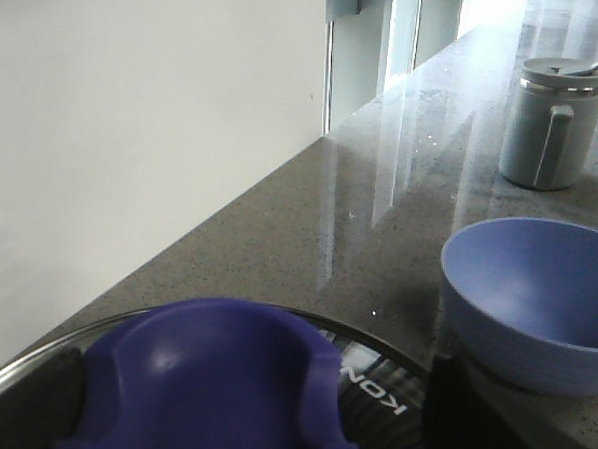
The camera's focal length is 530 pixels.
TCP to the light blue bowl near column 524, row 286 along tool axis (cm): 26.9
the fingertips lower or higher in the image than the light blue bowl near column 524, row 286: lower
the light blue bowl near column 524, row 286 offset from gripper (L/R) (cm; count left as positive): -20.3
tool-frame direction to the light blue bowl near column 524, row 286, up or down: down
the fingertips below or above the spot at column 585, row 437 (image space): above
